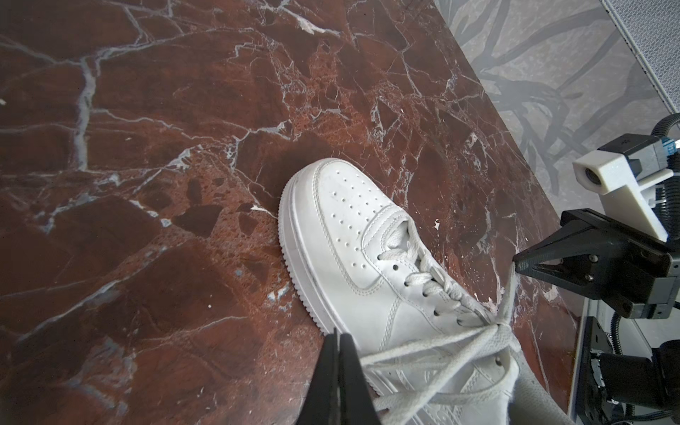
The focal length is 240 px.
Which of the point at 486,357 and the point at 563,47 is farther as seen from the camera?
the point at 563,47

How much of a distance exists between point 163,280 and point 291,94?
0.201 m

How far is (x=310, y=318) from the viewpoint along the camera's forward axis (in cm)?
19.6

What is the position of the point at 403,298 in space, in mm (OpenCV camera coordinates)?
(45, 56, 166)

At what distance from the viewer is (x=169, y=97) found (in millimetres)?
192

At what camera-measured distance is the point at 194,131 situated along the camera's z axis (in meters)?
0.194

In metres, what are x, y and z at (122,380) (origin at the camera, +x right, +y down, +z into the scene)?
(-0.121, 0.088, 0.133)

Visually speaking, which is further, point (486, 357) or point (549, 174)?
point (549, 174)

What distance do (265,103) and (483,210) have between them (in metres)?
0.357

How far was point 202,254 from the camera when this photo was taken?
171mm

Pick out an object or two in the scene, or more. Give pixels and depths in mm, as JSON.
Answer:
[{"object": "knot", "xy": [500, 328], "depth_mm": 145}]

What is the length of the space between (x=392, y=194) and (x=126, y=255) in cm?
24.8

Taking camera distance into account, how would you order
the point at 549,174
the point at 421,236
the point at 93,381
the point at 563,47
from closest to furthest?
the point at 93,381 < the point at 421,236 < the point at 563,47 < the point at 549,174

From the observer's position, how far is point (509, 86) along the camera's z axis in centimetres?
58.5

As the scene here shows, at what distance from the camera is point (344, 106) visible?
294 millimetres

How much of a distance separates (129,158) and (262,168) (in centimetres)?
9.2

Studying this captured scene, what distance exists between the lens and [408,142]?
1.112 feet

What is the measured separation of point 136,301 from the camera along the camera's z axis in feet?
0.477
